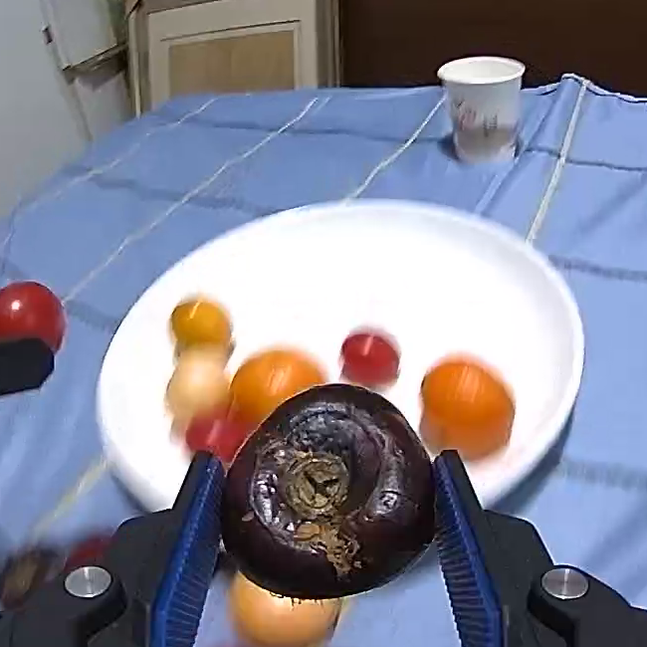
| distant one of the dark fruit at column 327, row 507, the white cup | The white cup |
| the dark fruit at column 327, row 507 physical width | 43mm |
